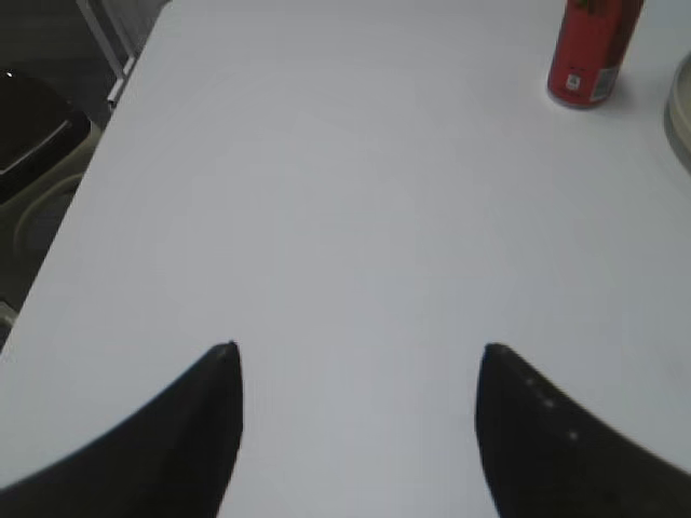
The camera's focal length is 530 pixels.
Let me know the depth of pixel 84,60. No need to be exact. Pixel 84,60 sits about 1781 mm away.
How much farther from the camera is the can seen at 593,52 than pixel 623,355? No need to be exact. About 92 mm further away.
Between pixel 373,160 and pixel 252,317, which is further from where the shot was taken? Pixel 373,160, I'd say.
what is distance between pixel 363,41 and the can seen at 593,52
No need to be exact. approx 223 mm
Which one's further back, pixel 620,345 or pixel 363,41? My answer is pixel 363,41.
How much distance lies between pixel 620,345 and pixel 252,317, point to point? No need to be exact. 240 mm or so.
